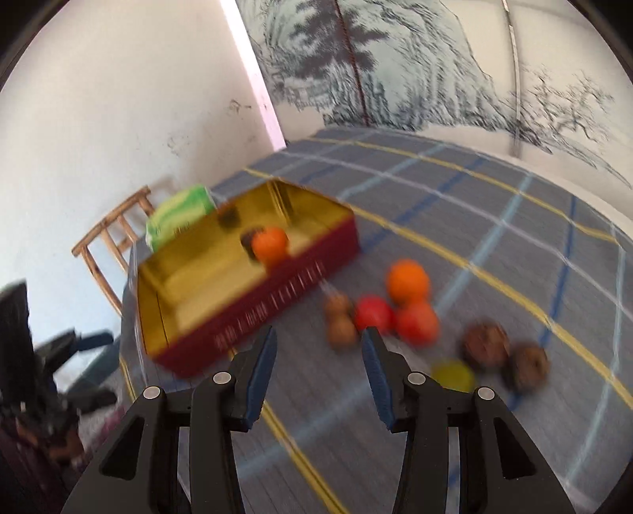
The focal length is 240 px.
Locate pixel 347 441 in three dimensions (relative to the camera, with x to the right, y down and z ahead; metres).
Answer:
(0.021, 0.116, 0.133)

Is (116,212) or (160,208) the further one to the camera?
(116,212)

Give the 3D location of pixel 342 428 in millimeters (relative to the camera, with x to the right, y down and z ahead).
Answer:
(17, 110, 141)

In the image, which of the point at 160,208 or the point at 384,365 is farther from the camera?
the point at 160,208

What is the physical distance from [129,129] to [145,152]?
13.7 centimetres

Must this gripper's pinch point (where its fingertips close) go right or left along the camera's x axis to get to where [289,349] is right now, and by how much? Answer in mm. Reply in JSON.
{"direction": "left", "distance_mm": 25}

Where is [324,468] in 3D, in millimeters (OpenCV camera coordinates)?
(5, 133, 121)

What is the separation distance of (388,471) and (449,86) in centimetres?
76.6

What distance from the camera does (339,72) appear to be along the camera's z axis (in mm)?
621

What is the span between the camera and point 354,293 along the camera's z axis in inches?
8.75

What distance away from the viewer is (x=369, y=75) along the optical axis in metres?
0.570

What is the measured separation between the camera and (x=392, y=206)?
12.08 inches

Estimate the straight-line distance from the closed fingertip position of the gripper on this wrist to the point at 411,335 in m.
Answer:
0.074

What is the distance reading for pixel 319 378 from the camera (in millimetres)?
172

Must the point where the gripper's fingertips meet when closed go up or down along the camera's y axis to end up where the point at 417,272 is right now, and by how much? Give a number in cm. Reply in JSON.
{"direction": "up", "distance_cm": 3.3}

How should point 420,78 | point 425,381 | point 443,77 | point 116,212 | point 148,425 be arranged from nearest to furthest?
1. point 148,425
2. point 425,381
3. point 443,77
4. point 420,78
5. point 116,212

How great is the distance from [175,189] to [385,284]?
1.042 metres

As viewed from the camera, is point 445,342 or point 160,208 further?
point 160,208

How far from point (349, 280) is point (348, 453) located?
0.155 meters

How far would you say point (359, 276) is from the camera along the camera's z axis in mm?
236

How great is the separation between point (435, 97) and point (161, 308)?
78.4 cm

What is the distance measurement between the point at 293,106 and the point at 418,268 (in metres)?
0.984

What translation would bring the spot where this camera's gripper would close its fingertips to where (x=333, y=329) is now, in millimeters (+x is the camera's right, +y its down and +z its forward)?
(11, 9, 49)

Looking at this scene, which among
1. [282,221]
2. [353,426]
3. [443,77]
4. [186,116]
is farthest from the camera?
[186,116]

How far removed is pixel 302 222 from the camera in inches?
12.64

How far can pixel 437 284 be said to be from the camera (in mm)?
205

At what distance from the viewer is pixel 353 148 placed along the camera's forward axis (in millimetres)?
498
